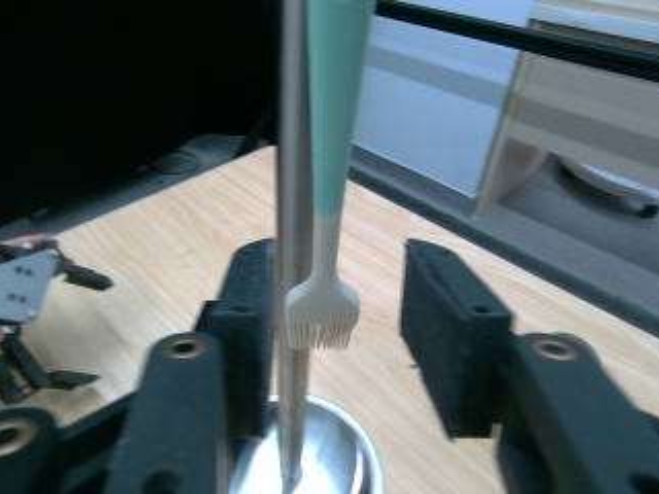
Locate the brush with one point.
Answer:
(330, 155)

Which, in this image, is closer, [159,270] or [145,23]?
[159,270]

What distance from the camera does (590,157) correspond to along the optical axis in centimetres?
139.6

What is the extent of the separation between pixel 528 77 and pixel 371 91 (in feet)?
1.936

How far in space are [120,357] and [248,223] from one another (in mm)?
246

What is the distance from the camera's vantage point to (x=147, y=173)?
184.0 cm

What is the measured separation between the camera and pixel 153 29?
156.2cm

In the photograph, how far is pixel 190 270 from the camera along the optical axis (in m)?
0.531

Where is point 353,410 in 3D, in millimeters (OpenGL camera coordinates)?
(21, -148, -405)

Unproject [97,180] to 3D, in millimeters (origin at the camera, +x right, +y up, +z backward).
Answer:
(-897, 259, -1674)

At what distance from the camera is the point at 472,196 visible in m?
1.678

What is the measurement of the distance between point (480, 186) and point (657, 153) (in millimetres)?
511

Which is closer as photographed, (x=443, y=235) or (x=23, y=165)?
(x=443, y=235)

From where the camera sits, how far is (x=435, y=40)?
1.509 m

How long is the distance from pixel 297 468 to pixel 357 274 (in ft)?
0.831

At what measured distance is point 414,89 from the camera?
1.648 m

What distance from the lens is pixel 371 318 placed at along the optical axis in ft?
1.618
